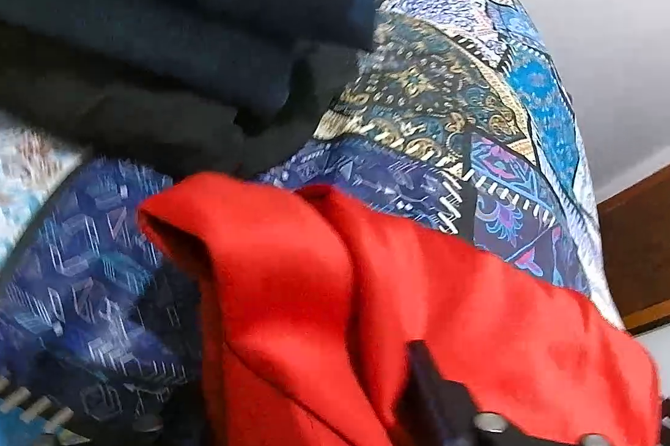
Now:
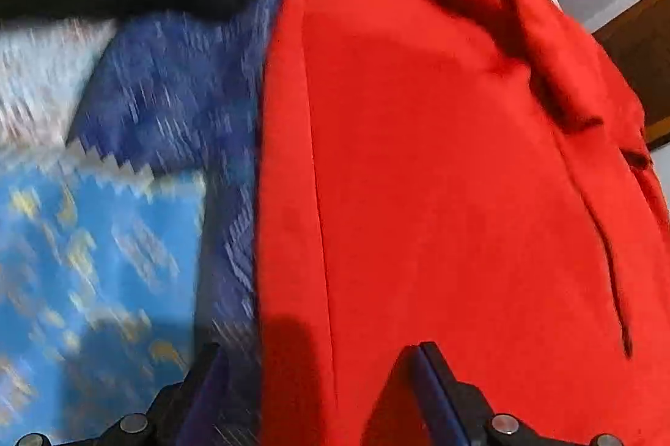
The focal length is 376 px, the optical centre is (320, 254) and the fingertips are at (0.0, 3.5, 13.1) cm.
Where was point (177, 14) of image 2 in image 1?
[155, 175]
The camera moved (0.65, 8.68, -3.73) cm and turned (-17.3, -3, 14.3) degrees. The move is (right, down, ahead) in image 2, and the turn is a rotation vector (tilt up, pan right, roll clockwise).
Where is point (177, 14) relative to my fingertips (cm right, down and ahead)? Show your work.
In image 1: (155, 175)
Lens distortion: too large to triangulate
Depth ≈ 19.8 cm
Right of the camera ≈ -9.5 cm
Down from the camera ≈ -15.9 cm
From the fingertips = (right, down, depth) − fingertips = (-9.5, -15.9, 19.8) − (0.0, 3.5, 13.1) = (-9.5, -19.4, 6.7) cm
Would the fingertips close on that exact spot? no
